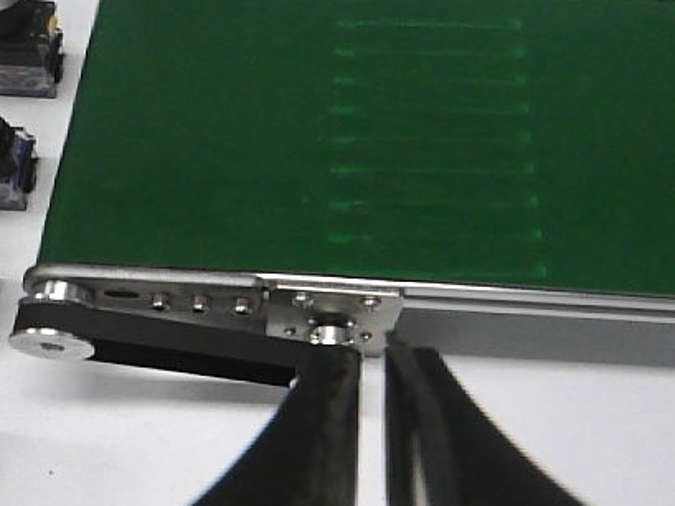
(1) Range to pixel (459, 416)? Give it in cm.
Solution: 9.7 cm
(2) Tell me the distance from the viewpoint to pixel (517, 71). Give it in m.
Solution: 0.334 m
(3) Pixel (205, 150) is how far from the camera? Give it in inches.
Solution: 12.1 in
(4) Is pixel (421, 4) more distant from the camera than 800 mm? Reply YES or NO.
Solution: NO
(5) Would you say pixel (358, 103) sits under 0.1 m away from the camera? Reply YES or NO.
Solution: NO
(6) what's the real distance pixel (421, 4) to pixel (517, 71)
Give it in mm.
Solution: 52 mm
